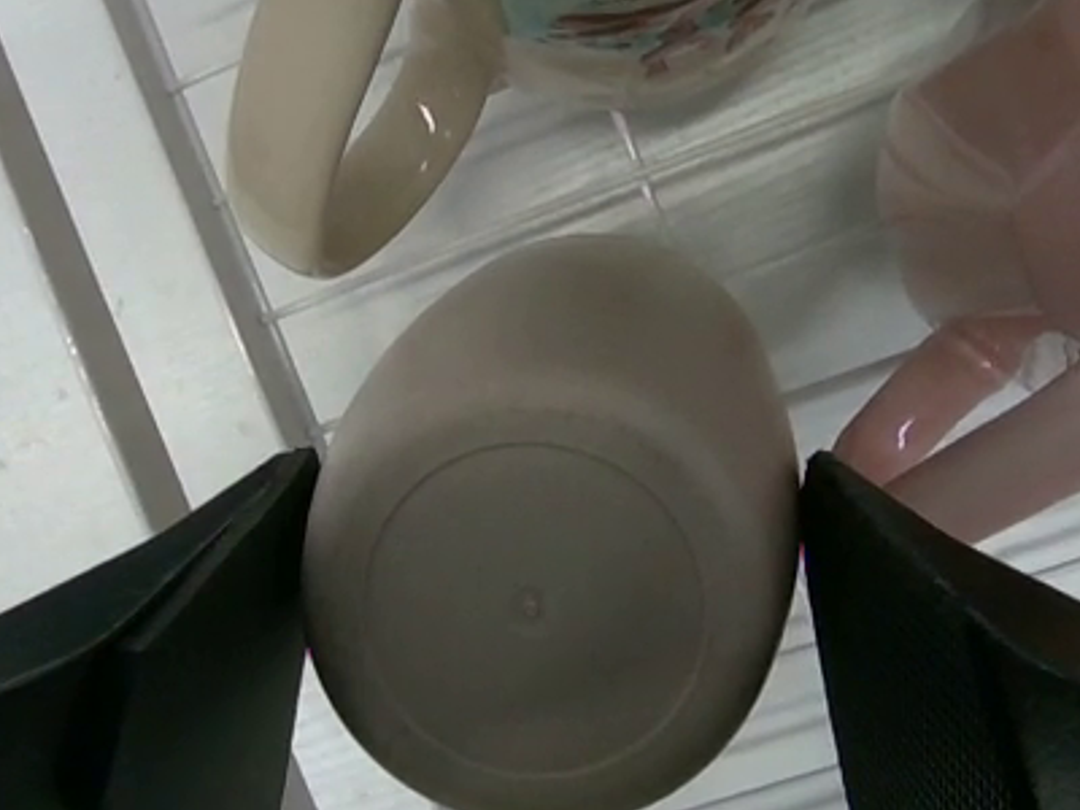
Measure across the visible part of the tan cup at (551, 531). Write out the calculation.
Real span ≈ 5.5 cm
Opposite edges: (309, 531), (795, 531)
Span in the image = 795 − 309 = 486 px
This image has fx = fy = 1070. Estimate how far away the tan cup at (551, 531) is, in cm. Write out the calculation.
Depth = focal length × real span / span in the image = 1070 × 5.5 / 486 = 12.1 cm
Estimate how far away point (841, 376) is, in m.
0.257
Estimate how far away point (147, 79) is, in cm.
26.7
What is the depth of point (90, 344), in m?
0.275
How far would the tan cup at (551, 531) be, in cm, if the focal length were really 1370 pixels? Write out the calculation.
Depth = focal length × real span / span in the image = 1370 × 5.5 / 486 = 15.5 cm
